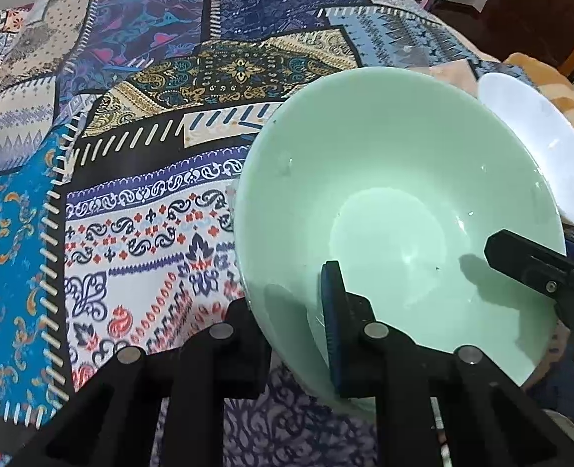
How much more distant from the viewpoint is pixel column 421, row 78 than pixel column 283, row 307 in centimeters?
2.6cm
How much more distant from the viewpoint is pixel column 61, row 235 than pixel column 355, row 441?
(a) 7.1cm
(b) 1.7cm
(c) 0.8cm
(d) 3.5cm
(d) 3.5cm
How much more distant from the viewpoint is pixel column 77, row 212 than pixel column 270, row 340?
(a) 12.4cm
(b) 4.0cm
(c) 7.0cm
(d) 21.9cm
(c) 7.0cm
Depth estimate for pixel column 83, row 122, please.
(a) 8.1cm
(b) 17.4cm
(b) 17.4cm
